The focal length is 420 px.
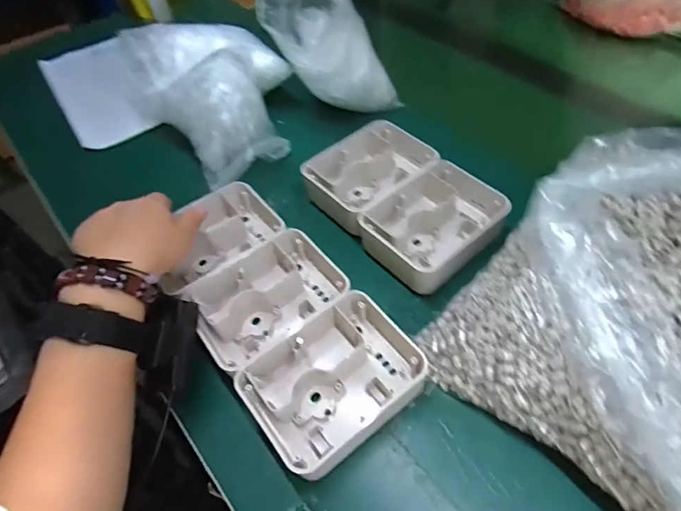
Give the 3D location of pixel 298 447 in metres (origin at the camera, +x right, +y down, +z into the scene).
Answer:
(-0.032, 0.153, 0.329)

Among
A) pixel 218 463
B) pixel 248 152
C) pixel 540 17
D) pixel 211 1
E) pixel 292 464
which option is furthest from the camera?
pixel 211 1

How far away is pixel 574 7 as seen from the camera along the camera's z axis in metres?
0.708

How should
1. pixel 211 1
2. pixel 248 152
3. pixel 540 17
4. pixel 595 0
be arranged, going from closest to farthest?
1. pixel 248 152
2. pixel 595 0
3. pixel 540 17
4. pixel 211 1

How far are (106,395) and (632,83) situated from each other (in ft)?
2.772

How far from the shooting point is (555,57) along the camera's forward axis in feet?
2.487

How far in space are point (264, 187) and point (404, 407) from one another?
29.7 centimetres

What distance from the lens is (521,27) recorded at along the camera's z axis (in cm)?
78.7

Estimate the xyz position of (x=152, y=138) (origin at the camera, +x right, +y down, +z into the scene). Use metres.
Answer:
(-0.257, -0.159, 0.625)

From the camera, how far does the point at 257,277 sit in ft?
1.376

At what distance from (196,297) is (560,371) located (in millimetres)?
300

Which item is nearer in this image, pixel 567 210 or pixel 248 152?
pixel 567 210

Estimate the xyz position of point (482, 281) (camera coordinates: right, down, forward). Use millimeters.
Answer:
(117, 23, 336)

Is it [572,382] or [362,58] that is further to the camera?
[362,58]

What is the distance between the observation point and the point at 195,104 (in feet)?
1.678

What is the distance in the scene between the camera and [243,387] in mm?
327

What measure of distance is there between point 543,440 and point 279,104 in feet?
1.700

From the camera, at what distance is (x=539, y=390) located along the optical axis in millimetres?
275

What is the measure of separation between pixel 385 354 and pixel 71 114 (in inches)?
23.37

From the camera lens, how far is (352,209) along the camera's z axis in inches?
16.67

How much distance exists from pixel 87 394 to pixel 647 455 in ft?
1.133

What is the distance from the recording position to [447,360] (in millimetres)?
330

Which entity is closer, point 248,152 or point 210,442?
point 210,442
